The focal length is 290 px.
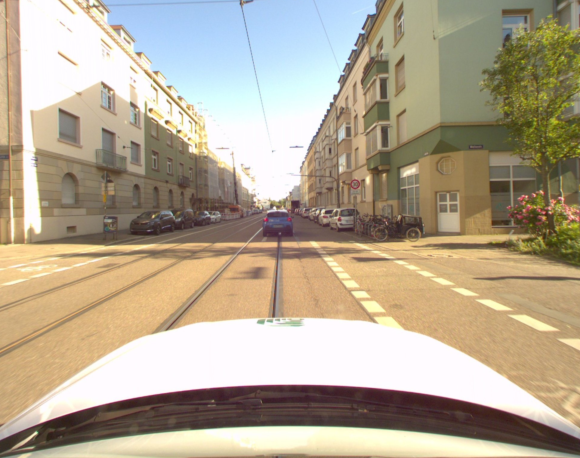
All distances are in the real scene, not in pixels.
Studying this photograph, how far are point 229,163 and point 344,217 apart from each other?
45236 millimetres

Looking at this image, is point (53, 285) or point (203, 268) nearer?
point (53, 285)

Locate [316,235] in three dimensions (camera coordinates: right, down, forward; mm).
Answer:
(1428, 333, 16003)

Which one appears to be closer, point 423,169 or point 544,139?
point 544,139

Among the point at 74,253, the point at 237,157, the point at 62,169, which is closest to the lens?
the point at 74,253

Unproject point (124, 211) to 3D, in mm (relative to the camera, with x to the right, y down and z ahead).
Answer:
(-13012, -1375, 22290)

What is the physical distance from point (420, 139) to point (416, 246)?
295 inches

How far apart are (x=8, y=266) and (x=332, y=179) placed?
1491 inches

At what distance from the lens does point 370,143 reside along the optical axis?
22.0 meters

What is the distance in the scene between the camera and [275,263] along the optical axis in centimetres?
823

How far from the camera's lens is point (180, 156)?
35158 millimetres

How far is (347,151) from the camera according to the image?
3072 cm

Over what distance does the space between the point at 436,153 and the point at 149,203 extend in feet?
77.8

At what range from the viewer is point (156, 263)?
830 centimetres

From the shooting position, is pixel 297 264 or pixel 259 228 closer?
pixel 297 264

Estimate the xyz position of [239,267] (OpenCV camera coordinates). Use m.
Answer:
(-1.35, 0.99, 7.72)

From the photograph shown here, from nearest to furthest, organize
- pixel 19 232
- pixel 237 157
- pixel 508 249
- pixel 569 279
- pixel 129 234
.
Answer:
pixel 569 279 → pixel 508 249 → pixel 19 232 → pixel 129 234 → pixel 237 157

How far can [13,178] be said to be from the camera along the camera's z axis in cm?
1324

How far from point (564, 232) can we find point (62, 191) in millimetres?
23266

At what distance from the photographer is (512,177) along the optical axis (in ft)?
46.6

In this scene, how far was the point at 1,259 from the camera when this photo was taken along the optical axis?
1004 cm

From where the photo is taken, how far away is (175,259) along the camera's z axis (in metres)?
9.21

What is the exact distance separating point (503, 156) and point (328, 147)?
29.5m
